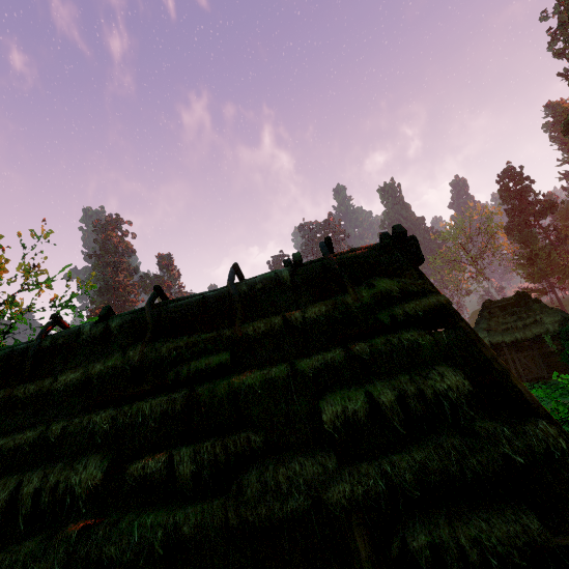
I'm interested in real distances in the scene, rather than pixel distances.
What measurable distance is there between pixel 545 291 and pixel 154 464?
6244cm

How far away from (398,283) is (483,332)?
25.5 meters

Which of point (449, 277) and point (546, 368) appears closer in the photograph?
point (546, 368)

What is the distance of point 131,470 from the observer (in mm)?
3877

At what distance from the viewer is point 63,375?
5.59 meters

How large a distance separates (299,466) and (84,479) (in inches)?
100

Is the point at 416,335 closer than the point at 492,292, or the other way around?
the point at 416,335

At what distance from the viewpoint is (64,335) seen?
650 cm

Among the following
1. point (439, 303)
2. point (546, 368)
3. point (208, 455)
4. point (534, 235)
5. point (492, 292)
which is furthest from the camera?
point (492, 292)

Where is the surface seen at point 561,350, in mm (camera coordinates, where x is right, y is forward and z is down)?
(20011, 23830, 4797)

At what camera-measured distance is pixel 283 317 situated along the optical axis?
18.2 ft

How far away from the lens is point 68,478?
3.92 m

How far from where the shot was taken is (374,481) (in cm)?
311

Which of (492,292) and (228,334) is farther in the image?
(492,292)

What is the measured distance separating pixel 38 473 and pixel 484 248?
73694 millimetres

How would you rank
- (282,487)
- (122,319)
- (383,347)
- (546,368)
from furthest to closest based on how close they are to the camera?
(546,368) → (122,319) → (383,347) → (282,487)

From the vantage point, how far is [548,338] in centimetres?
2419

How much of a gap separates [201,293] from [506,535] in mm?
5646

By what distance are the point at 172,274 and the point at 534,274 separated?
66.4 meters

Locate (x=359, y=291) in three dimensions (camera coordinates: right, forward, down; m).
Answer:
(1.22, 5.40, 0.12)

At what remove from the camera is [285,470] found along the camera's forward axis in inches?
132

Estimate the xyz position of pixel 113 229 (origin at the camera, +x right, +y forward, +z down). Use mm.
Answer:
(-39171, 76375, -12586)

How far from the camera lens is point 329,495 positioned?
3.13m
